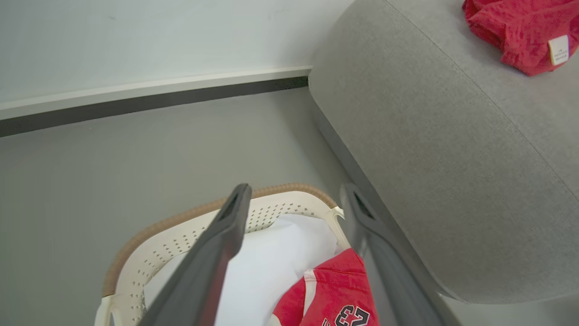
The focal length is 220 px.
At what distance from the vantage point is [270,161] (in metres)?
0.517

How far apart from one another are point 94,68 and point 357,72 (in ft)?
1.519

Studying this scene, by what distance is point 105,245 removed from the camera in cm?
34.6

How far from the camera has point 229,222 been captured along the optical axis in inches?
3.27

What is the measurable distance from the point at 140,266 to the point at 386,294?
286 millimetres

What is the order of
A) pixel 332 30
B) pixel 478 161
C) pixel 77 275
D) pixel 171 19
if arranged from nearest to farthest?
1. pixel 478 161
2. pixel 77 275
3. pixel 171 19
4. pixel 332 30

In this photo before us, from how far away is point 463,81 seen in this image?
0.282m

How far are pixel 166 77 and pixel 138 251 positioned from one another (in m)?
0.369

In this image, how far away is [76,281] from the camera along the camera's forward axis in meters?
0.312

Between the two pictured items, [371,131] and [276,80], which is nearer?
[371,131]

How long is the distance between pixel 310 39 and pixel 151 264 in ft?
1.884

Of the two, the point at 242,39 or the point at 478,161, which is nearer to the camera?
the point at 478,161

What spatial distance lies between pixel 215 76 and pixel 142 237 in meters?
0.395

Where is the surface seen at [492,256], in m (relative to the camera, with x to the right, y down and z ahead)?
(0.272, 0.114, 0.282)

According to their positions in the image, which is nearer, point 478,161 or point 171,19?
point 478,161

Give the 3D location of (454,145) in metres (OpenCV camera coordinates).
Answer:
(0.222, -0.036, 0.290)

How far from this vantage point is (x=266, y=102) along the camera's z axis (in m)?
0.612

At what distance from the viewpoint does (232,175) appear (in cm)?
47.2

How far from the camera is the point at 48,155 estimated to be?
1.275 ft

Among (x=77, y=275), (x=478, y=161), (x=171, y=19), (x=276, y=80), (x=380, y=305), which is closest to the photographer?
(x=380, y=305)

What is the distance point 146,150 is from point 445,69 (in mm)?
540

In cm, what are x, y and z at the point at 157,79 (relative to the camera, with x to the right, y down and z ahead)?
(-27.4, -19.2, 44.9)

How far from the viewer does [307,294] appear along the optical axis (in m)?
0.317
